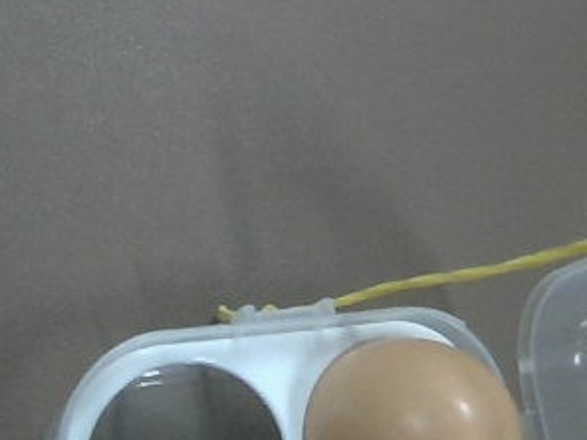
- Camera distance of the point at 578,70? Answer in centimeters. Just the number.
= 30.7
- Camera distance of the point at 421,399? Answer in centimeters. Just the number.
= 18.0
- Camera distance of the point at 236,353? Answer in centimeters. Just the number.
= 19.1
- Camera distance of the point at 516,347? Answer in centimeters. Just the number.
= 26.0
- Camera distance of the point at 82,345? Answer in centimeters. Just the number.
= 21.1
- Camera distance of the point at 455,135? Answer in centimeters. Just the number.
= 27.6
